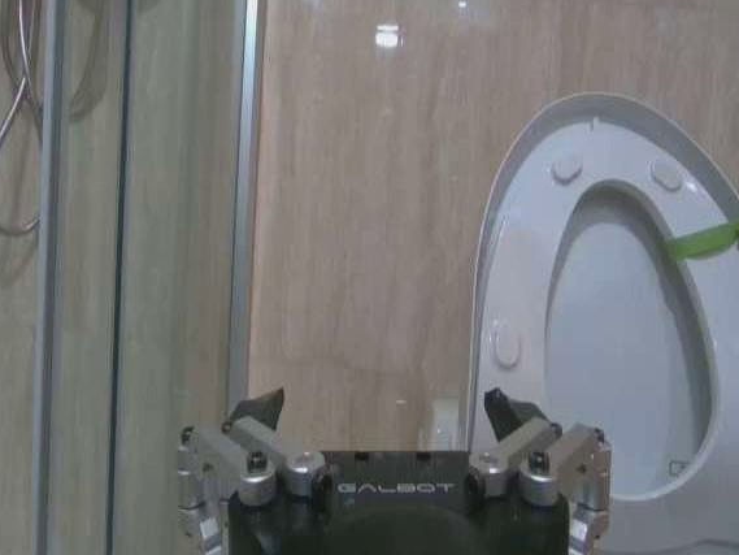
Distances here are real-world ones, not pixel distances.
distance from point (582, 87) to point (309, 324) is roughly 0.659 m
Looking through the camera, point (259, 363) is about 0.875 m away.
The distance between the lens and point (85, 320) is 0.865 m.
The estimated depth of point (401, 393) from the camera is 0.861 m.
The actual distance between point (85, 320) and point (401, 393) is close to 0.666 m.
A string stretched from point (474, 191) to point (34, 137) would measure 0.906 m.
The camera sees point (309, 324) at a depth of 0.870 m.
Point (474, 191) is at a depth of 0.852 m.
